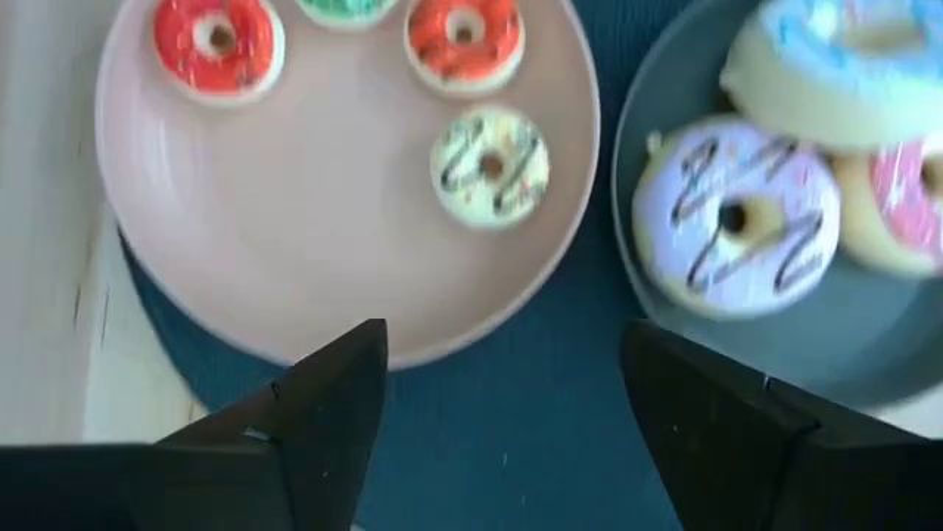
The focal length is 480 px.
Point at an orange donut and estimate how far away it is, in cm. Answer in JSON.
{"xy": [463, 31], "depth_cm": 19.4}
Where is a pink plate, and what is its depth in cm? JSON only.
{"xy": [296, 238], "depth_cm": 20.9}
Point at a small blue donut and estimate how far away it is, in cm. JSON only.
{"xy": [806, 24], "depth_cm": 18.2}
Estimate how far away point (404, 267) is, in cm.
21.2
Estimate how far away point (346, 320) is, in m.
0.205
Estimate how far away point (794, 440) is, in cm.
6.1
